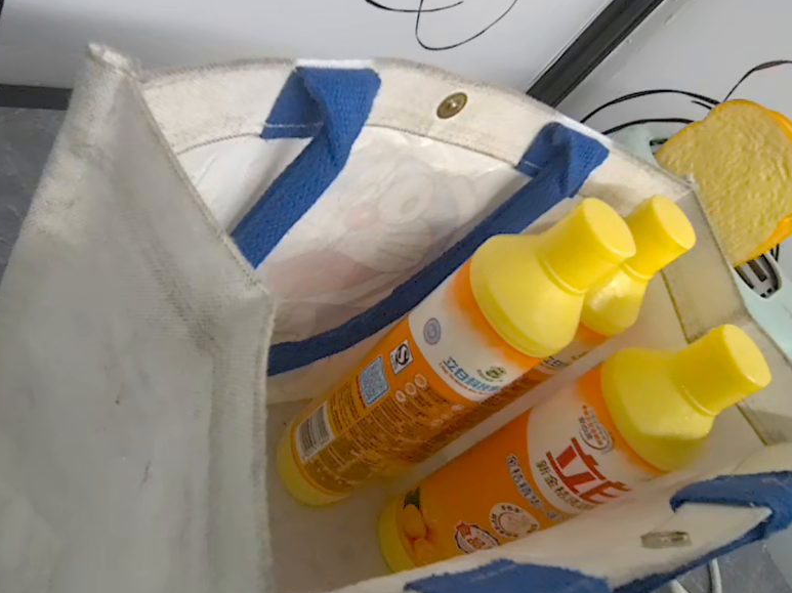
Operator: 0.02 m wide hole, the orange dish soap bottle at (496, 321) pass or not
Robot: no
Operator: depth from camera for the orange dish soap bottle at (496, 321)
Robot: I'd estimate 0.286 m.
